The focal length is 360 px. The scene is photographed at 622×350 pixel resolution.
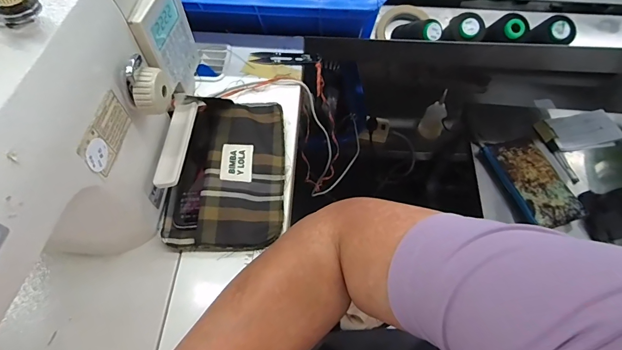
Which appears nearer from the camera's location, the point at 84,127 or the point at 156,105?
the point at 84,127

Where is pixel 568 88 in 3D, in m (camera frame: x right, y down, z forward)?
(0.882, -0.296, 1.197)

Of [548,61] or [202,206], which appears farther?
[548,61]

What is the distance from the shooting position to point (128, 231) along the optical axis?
0.368 meters

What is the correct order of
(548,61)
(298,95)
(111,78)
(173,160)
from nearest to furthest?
1. (111,78)
2. (173,160)
3. (298,95)
4. (548,61)

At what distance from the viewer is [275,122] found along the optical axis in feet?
1.515

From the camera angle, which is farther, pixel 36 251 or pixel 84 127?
pixel 84 127

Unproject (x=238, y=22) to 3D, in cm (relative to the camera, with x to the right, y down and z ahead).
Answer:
(-11.2, -23.7, 56.5)

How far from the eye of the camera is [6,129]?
21.4 cm

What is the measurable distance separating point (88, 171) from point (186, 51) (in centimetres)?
19.0

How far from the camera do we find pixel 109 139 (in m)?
0.299

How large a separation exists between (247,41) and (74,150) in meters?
0.344

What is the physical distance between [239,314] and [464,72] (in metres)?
1.011

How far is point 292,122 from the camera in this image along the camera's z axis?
475 millimetres

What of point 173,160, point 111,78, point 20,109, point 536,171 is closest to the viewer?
point 20,109

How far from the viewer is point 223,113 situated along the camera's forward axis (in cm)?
45.9

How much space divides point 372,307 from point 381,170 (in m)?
0.868

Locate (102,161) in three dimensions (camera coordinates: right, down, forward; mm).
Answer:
(-162, -11, 292)

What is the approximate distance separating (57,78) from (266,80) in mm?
286

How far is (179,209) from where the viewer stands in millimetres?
402

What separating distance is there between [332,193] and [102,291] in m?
0.907

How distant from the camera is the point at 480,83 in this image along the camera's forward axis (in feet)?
3.611

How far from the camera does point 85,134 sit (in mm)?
273
